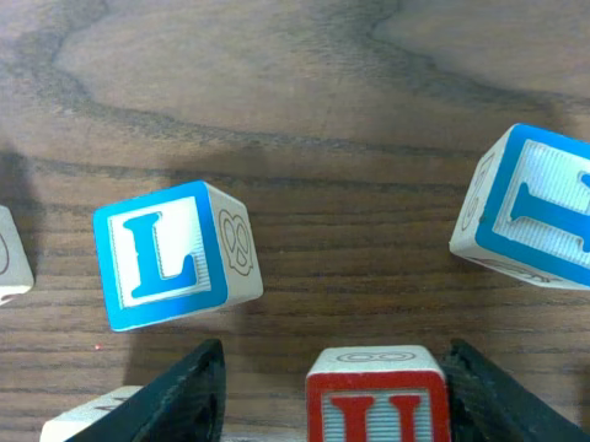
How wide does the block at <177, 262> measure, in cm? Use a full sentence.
Width-wise, the block at <177, 262> comes in at 3.8 cm.
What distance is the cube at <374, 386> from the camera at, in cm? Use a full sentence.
The cube at <374, 386> lies at roughly 8.3 cm from the camera.
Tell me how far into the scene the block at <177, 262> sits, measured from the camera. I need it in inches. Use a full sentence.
The range from the camera to the block at <177, 262> is 3.6 in.
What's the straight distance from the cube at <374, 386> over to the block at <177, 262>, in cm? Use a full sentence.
Going straight from the cube at <374, 386> to the block at <177, 262> covers 5.2 cm.
